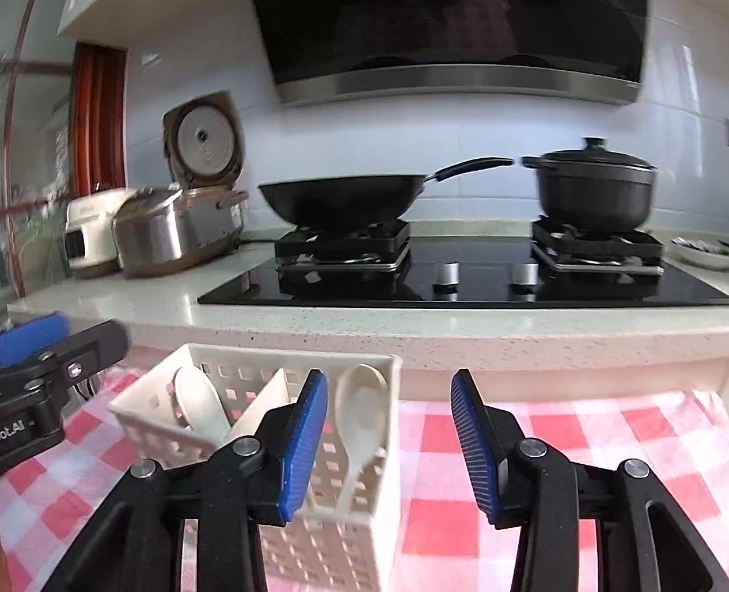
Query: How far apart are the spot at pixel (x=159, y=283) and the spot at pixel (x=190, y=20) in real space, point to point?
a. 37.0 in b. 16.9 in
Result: a
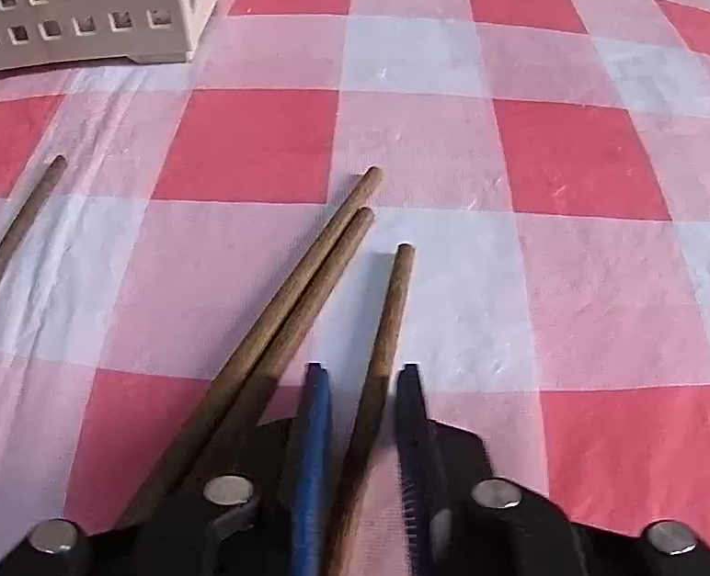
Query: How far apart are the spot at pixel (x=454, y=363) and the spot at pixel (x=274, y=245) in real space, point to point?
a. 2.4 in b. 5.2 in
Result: a
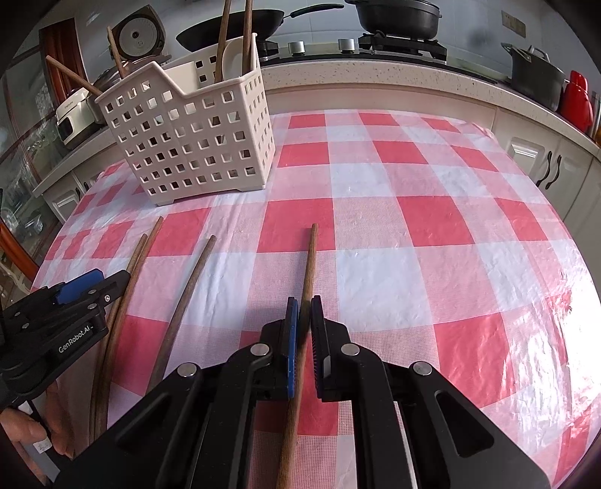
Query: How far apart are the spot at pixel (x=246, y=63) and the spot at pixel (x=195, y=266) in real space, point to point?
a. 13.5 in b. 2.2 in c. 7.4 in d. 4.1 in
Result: c
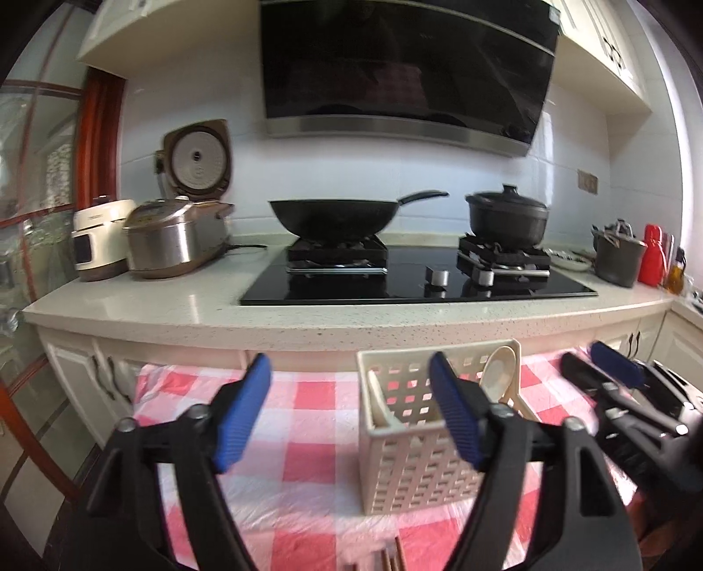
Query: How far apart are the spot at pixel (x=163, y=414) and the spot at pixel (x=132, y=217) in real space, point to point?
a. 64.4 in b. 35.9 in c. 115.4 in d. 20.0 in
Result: d
